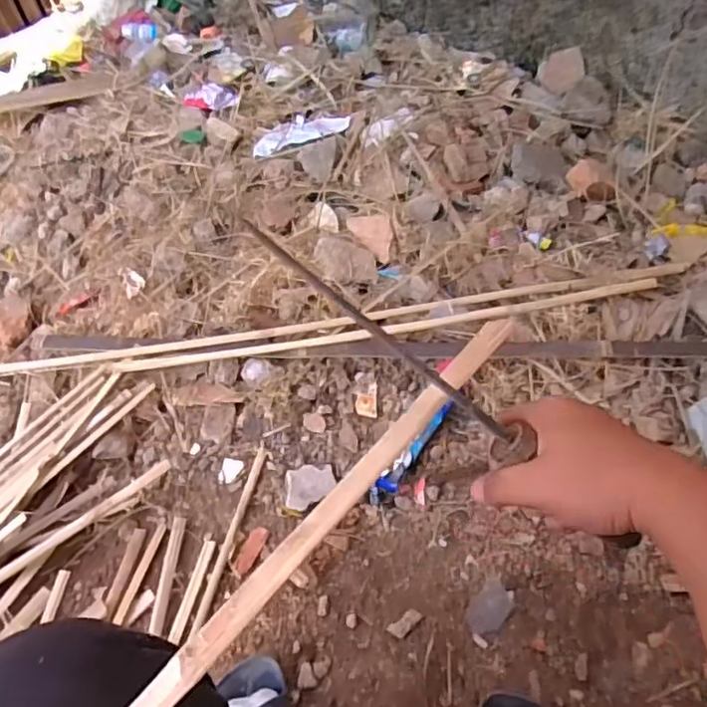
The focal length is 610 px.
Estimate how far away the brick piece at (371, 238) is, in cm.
99.2
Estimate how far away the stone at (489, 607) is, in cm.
74.0
